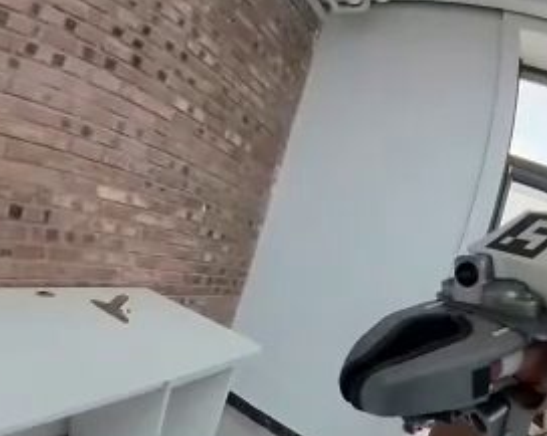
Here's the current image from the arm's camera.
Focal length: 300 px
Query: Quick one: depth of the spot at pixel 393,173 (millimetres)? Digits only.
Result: 1639
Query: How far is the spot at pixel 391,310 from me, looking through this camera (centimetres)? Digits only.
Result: 147.8
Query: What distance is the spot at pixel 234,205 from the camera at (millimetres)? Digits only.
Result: 1624
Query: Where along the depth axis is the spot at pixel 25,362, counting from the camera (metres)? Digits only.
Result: 0.390
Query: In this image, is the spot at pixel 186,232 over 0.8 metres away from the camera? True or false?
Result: true
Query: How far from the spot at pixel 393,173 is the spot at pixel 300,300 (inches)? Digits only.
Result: 33.1
